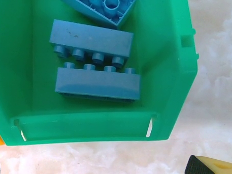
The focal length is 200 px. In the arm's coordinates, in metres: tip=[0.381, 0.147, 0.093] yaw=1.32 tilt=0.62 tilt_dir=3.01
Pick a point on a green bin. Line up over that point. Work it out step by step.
Green bin: pixel (80, 132)
Where the gripper would land: (99, 146)
Error right in the image ~ -0.011 m
Error up in the image ~ 0.015 m
Image right, in the arm's axes = (cos(yaw), sin(yaw)) = (cos(1.32), sin(1.32)) = (0.248, 0.969)
Image up, in the arm's axes = (-sin(yaw), cos(yaw)) = (-0.969, 0.248)
Move = error right * image right + error up * image up = -0.011 * (0.248, 0.969) + 0.015 * (-0.969, 0.248) = (-0.017, -0.007) m
New position = tip + move = (0.381, 0.147) + (-0.017, -0.007) = (0.364, 0.140) m
Distance to move = sqrt((-0.017)**2 + (-0.007)**2) = 0.018 m
Lined up to begin with (within 0.02 m)? 0.018 < 0.02, so yes
